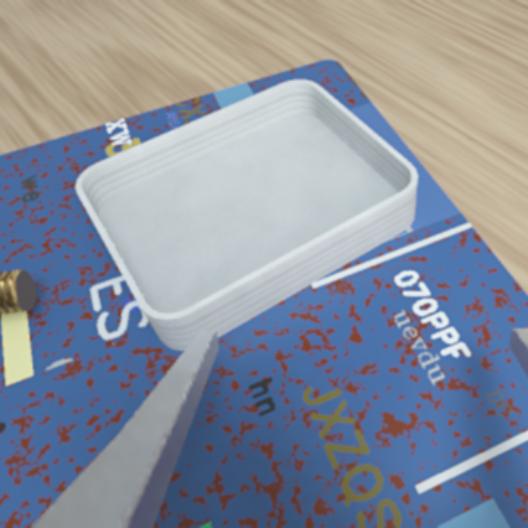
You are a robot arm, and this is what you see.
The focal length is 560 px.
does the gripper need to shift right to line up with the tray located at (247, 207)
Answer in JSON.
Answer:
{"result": false}
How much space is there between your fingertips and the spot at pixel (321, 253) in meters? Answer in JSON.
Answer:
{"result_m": 0.054}
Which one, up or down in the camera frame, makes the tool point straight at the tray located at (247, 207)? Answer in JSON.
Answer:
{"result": "up"}
